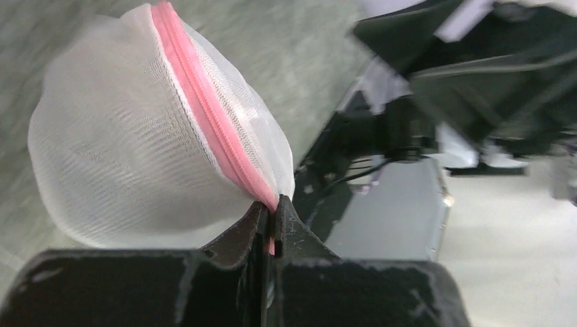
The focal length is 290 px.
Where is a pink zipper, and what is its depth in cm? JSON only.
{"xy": [215, 124], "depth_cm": 11.4}
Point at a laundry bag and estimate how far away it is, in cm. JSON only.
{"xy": [159, 146], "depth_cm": 12.4}
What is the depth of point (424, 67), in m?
0.263
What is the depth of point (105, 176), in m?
0.134
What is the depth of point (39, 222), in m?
0.204
